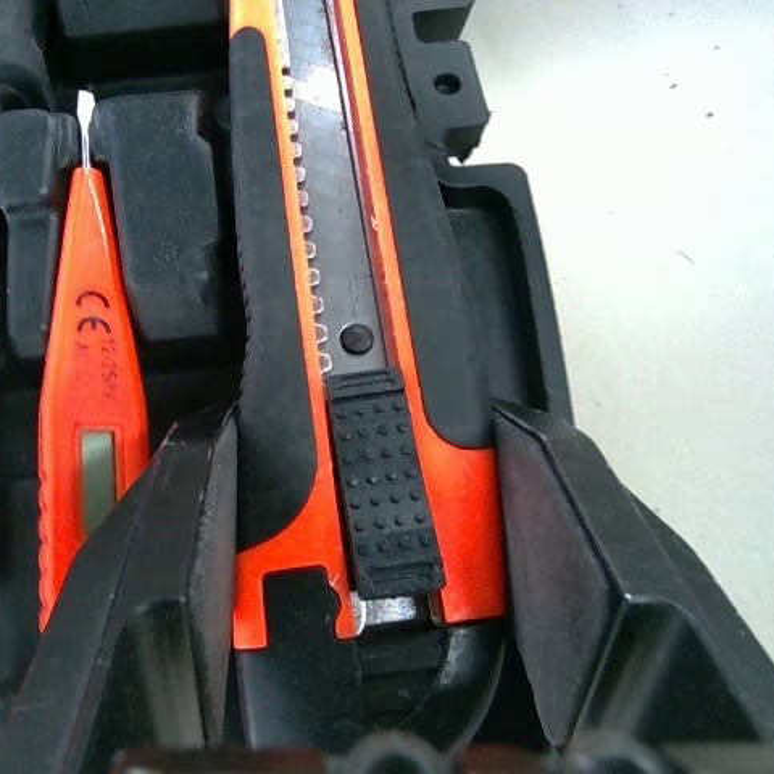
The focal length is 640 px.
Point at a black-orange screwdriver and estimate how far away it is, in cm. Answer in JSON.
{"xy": [94, 442], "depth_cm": 9.7}
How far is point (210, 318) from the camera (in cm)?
10.9
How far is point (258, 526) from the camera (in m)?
0.091
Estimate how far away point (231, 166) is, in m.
0.118
